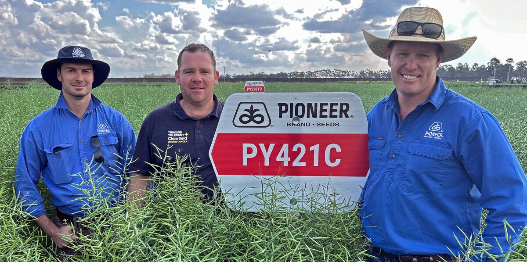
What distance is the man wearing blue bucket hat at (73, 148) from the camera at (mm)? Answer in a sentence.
The distance from the camera to the man wearing blue bucket hat at (73, 148) is 1694 mm.
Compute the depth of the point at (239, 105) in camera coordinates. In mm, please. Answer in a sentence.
From where the picture was taken, the point at (239, 105) is about 1113 mm away.
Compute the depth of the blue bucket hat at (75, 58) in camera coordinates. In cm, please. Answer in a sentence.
In camera coordinates, the blue bucket hat at (75, 58) has a depth of 182.6 cm.
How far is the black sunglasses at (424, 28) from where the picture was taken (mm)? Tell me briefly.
The black sunglasses at (424, 28) sits 1259 mm from the camera.
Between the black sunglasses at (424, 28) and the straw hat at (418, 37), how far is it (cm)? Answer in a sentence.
The straight-line distance between the straw hat at (418, 37) and the black sunglasses at (424, 28) is 4.2 cm.
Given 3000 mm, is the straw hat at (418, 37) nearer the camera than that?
Yes
